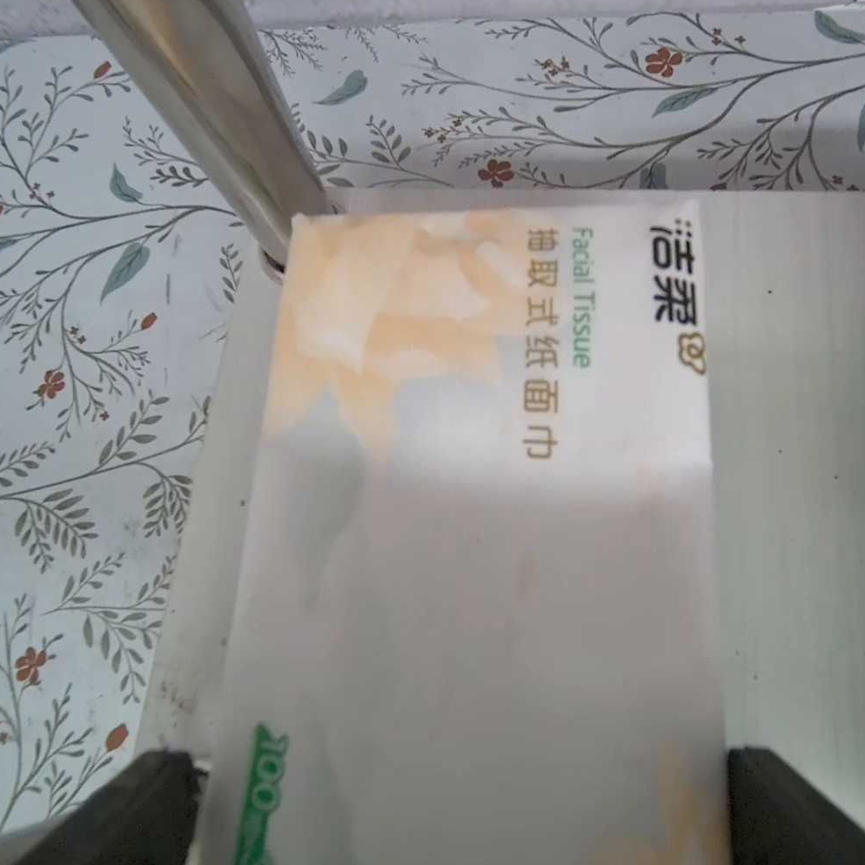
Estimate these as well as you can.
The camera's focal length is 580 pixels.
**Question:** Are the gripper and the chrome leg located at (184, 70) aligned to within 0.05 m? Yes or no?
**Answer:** no

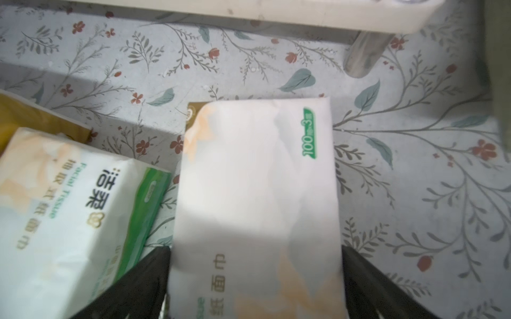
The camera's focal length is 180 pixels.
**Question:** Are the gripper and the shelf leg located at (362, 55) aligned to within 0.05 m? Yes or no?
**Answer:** no

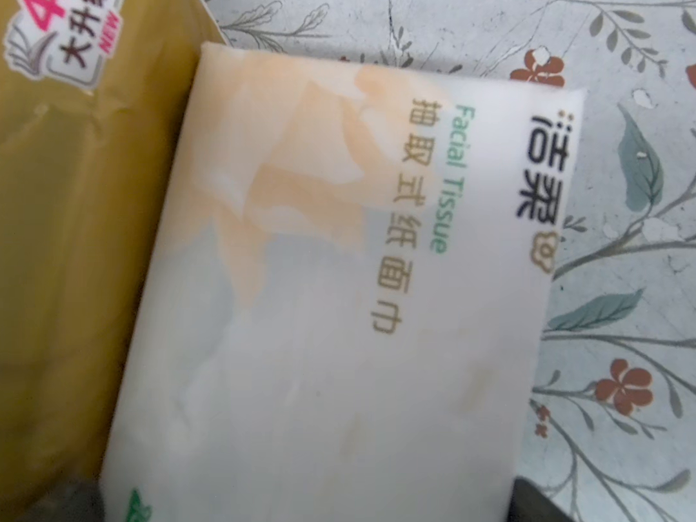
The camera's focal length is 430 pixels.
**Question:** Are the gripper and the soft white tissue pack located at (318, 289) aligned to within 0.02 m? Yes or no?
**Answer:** no

